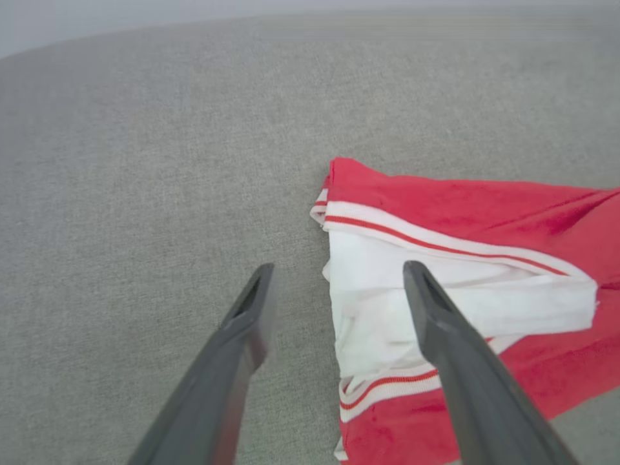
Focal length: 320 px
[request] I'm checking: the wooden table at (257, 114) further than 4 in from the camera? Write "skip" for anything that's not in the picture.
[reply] skip
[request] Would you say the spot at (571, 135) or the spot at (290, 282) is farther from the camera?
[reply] The spot at (571, 135), it's more distant.
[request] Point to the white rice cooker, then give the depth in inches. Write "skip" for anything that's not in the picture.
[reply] skip
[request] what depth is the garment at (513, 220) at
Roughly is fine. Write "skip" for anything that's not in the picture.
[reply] It's 8 in away.
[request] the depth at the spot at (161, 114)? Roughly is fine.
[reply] 10 in or so.
